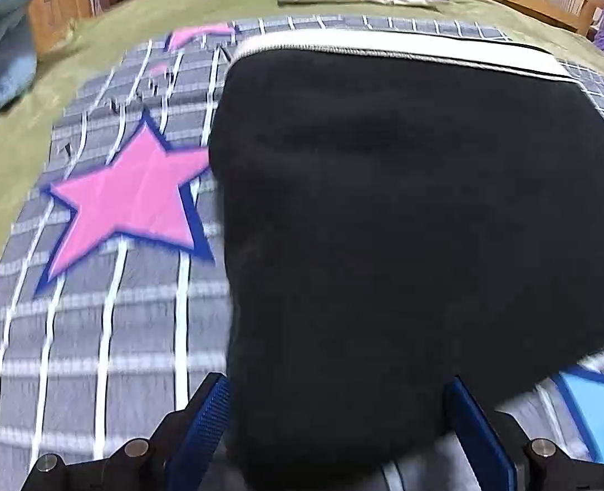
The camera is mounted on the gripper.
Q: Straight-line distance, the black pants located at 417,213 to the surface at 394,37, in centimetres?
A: 18.0 centimetres
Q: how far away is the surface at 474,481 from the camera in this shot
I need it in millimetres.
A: 103 millimetres
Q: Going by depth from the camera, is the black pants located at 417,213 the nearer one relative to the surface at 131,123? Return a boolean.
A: true
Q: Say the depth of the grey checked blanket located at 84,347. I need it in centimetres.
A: 14.5 centimetres
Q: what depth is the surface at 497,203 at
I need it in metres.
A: 0.149 metres
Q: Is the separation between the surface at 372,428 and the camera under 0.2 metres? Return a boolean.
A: true
